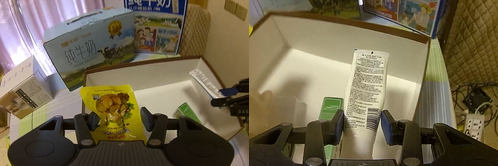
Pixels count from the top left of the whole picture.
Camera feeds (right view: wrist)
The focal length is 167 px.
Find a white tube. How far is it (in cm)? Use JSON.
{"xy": [366, 91], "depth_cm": 15.2}
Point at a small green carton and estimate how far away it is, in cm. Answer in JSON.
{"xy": [331, 108], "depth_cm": 23.4}
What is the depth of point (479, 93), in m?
0.610
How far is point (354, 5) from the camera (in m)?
0.400
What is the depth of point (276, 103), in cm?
27.5
